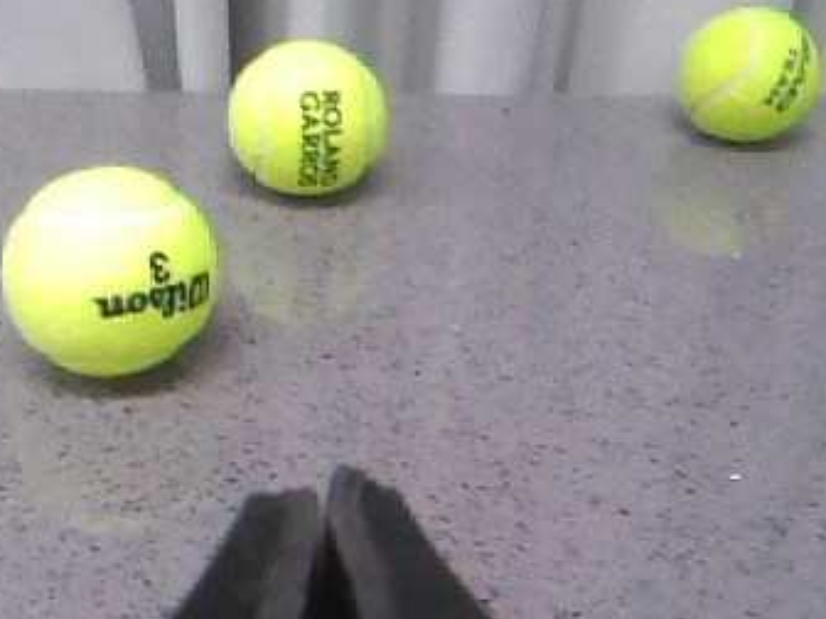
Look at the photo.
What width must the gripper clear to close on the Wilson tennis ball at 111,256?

0.066 meters

